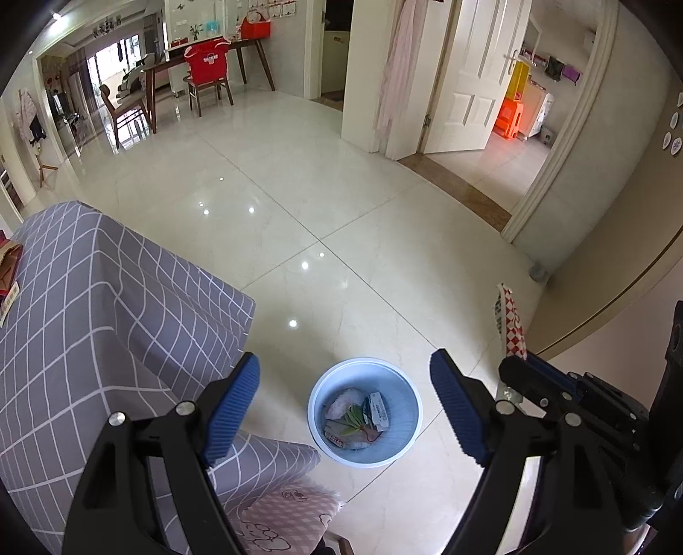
what depth is pixel [484, 151] at
Answer in cm. 184 cm
Distance of pixel [453, 279] from the lens? Answer in cm. 103 cm
Estimate how far pixel [453, 279] lies from pixel [213, 228] in the physical scene. Answer in cm. 109 cm
What is the true 3D distance from pixel [481, 233] to pixel [287, 191]? Answer in cm. 102 cm
Which is more close to camera, pixel [287, 191] or pixel [271, 70]? pixel [287, 191]
i need the depth for pixel [213, 228]
Answer in cm. 109 cm
How far from the camera would you say pixel [192, 164] is? Answer in cm. 141 cm
Report the depth value at pixel [481, 233]. Answer in cm. 121 cm
